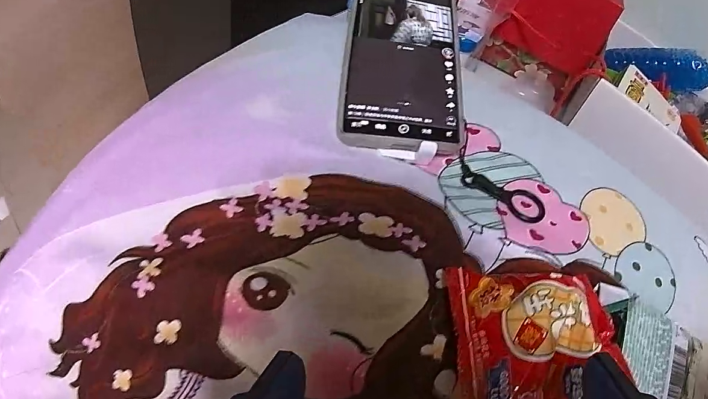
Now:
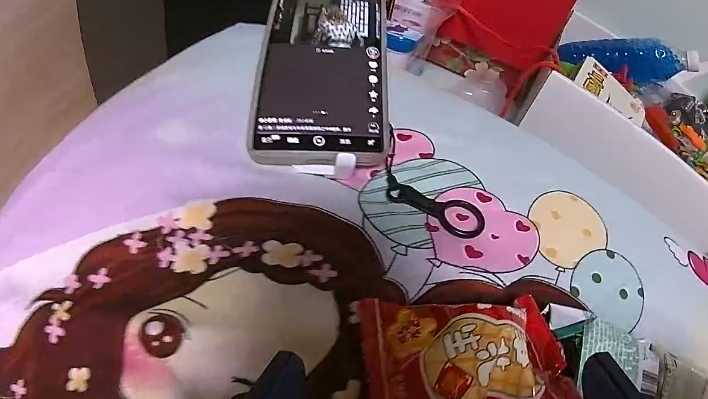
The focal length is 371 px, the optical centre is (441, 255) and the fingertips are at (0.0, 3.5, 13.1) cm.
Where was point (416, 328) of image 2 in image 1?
[497, 292]
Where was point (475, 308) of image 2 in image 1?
[548, 276]
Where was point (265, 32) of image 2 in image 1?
[346, 25]
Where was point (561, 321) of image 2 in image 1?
[608, 298]
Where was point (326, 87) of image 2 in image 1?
[408, 81]
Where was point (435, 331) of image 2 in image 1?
[513, 295]
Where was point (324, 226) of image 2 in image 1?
[410, 204]
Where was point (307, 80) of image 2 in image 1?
[390, 73]
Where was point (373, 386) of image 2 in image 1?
[460, 338]
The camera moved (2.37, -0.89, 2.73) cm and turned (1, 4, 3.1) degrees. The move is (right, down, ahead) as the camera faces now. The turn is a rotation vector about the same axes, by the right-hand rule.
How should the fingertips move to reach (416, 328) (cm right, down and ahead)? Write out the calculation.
Same point in image 1: (497, 292)
Lens distortion: small
Corrected for the turn = (497, 292) rotated by (-1, -4, -3.1) degrees = (473, 296)
Parallax in x = 473 - 416 = 57 px
Pixels from centre = 473 - 441 = 32 px
Depth = (focal length × move right - pixels from centre × move ahead) / parallax = (371 × 2.37 - 32 × 2.73) / 57 = (879.27 - 87.36) / 57 = 791.91 / 57 = 13.9 cm
Right of the camera = (x - centre x) × depth / focal length = (416 - 441) × 13.9 / 371 = -0.9 cm
Down from the camera = (y - centre y) × depth / focal length = (328 - 255) × 13.9 / 371 = 2.7 cm
From the fingertips = (right, down, depth) - fingertips = (-0.9, 2.7, 13.9) - (0.0, 3.5, 13.1) = (-0.9, -0.8, 0.8) cm
Would the fingertips close on that exact spot? maybe
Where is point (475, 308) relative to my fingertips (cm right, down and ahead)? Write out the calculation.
Same point in image 1: (548, 276)
Lens distortion: small
Corrected for the turn = (548, 276) rotated by (-1, -4, -3.1) degrees = (522, 277)
Parallax in x = 522 - 475 = 47 px
Pixels from centre = 522 - 441 = 81 px
Depth = (focal length × move right - pixels from centre × move ahead) / parallax = (371 × 2.37 - 81 × 2.73) / 47 = (879.27 - 221.13) / 47 = 658.14 / 47 = 14.0 cm
Right of the camera = (x - centre x) × depth / focal length = (475 - 441) × 14.0 / 371 = 1.3 cm
Down from the camera = (y - centre y) × depth / focal length = (308 - 255) × 14.0 / 371 = 2.0 cm
From the fingertips = (right, down, depth) - fingertips = (1.3, 2.0, 14.0) - (0.0, 3.5, 13.1) = (1.3, -1.5, 0.9) cm
Would the fingertips close on that exact spot? maybe
